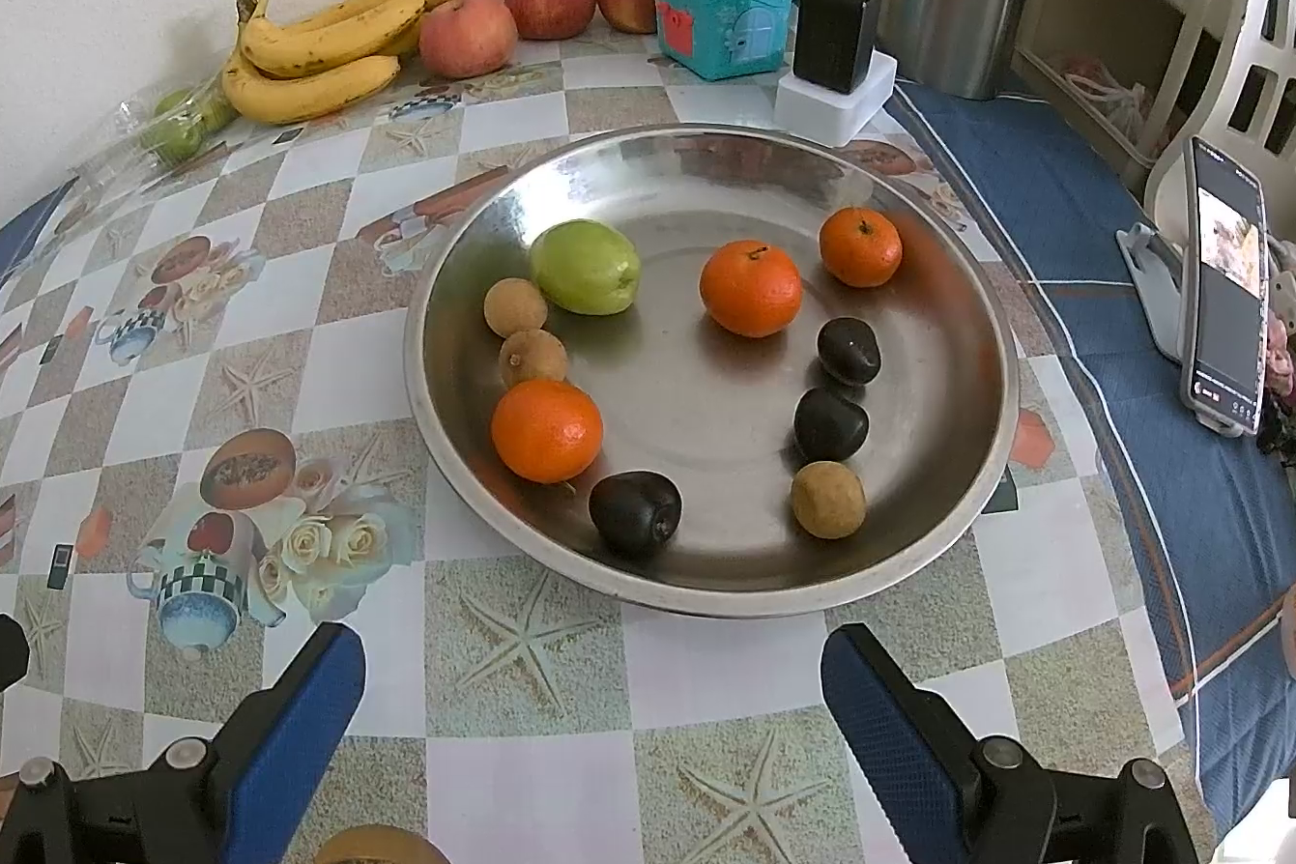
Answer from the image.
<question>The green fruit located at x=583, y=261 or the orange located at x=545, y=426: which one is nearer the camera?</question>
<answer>the orange</answer>
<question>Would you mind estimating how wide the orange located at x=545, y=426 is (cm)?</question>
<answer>3.7 cm</answer>
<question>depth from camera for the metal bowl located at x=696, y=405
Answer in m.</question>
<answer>0.221 m</answer>
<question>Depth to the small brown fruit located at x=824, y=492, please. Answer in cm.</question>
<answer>17.8 cm</answer>
